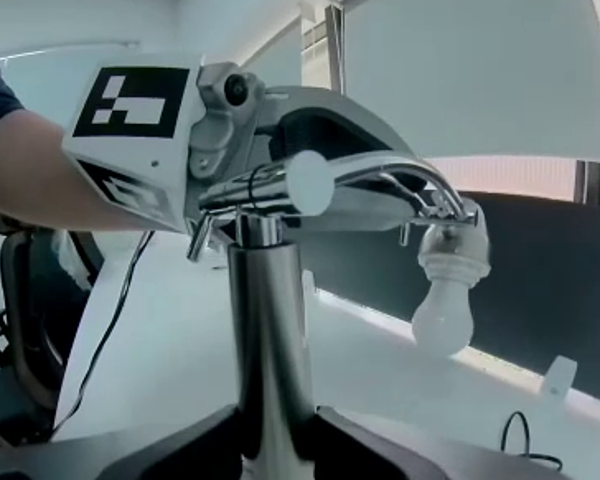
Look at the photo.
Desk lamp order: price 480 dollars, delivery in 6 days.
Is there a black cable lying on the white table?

Yes, a black cable lies on the white table.

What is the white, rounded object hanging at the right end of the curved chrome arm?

It is a light bulb.

How far into the scene is the spot @ (264, 367), counting from the camera in millimeters?

76 mm

How far does the spot at pixel (417, 124) lie from the point of view of this shot in millimeters?

639 mm

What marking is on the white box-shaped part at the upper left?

A black and white square marker pattern

how far away is the spot at pixel (464, 424) from the camera in this shot
Measure in millimeters.

232 mm

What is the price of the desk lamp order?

480 dollars

